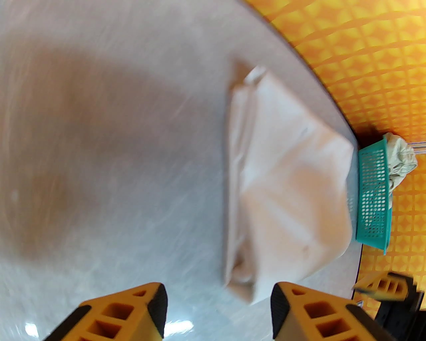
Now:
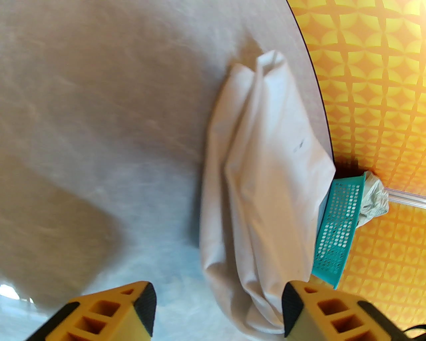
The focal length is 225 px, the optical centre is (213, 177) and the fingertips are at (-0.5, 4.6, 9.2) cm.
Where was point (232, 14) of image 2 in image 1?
[214, 53]
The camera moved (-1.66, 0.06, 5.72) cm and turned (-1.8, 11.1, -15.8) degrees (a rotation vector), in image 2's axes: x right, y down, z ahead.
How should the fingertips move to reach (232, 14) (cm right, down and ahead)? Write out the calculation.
In image 1: (214, 53)
Lens distortion: too large to triangulate
Depth ≈ 13.6 cm
Right of the camera ≈ 1.5 cm
Down from the camera ≈ -12.6 cm
Offset = (right, down, depth) − fingertips = (1.5, -12.6, 13.6) − (-0.5, 4.6, 9.2) = (2.0, -17.2, 4.4) cm
Is that point where the fingertips would close? no
